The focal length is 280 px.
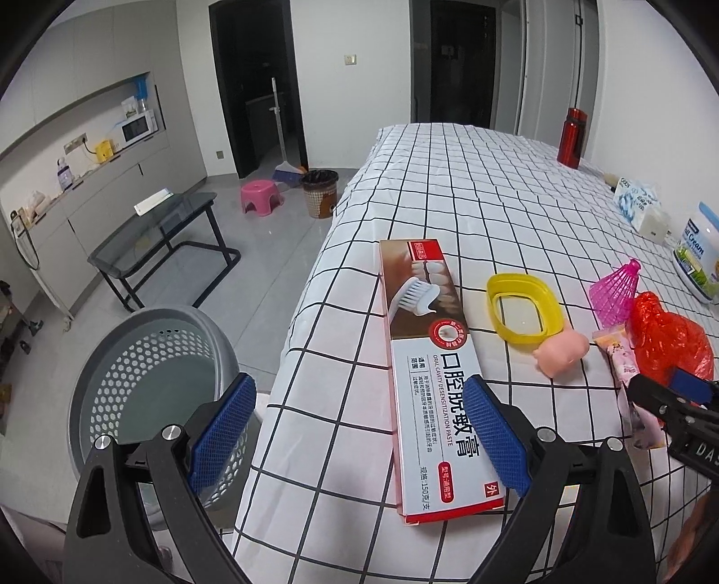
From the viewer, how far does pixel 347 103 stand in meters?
1.770

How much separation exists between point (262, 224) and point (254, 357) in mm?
1060

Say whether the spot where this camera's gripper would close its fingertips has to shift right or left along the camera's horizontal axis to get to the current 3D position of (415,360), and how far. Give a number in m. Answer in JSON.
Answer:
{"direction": "right", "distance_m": 0.032}

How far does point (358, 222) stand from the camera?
0.322 m

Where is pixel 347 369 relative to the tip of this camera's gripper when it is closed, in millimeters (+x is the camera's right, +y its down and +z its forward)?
(-9, 14, 60)

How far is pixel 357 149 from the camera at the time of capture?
2.080 m

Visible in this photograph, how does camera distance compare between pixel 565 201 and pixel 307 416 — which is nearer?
pixel 307 416

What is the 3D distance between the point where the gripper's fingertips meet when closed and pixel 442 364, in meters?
0.052

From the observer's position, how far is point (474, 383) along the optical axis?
104 mm

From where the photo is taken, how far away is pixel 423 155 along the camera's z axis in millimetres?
504

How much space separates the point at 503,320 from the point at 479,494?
5.96 inches

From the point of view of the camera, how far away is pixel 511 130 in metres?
2.250

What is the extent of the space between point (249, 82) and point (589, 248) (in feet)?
10.321

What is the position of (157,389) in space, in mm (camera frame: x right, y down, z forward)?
(-305, 134, 316)

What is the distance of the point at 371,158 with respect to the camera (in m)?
0.531

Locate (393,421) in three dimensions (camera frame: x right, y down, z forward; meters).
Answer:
(0.020, 0.072, 0.154)

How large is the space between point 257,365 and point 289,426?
3.196 ft

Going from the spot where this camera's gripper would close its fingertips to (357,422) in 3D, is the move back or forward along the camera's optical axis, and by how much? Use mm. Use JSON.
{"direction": "forward", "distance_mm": 34}

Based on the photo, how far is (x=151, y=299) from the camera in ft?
4.341

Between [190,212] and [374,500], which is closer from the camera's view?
[374,500]

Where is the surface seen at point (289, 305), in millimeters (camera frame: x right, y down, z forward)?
(-332, 21, 1253)

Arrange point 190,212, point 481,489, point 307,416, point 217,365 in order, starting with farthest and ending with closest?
point 190,212 > point 217,365 > point 307,416 > point 481,489

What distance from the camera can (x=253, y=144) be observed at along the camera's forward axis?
2475 millimetres

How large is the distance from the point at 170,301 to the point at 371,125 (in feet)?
6.298

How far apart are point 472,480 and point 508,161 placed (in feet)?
2.096

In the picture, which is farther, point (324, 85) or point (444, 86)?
point (444, 86)

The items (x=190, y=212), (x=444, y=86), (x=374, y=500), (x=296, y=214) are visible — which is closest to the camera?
(x=374, y=500)
